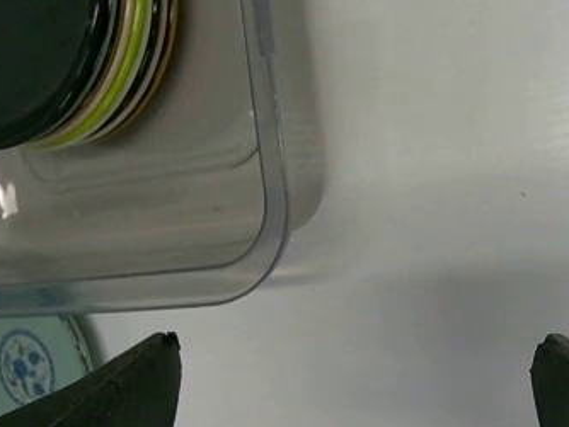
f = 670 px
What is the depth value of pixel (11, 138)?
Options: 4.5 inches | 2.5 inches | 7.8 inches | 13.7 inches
13.7 inches
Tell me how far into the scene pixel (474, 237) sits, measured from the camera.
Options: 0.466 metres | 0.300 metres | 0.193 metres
0.300 metres
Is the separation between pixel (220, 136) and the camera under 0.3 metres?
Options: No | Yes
No
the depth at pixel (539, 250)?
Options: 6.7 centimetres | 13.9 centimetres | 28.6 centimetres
28.6 centimetres
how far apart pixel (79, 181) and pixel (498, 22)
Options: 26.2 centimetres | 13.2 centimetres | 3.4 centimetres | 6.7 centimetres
26.2 centimetres
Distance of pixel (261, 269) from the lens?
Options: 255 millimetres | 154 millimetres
255 millimetres
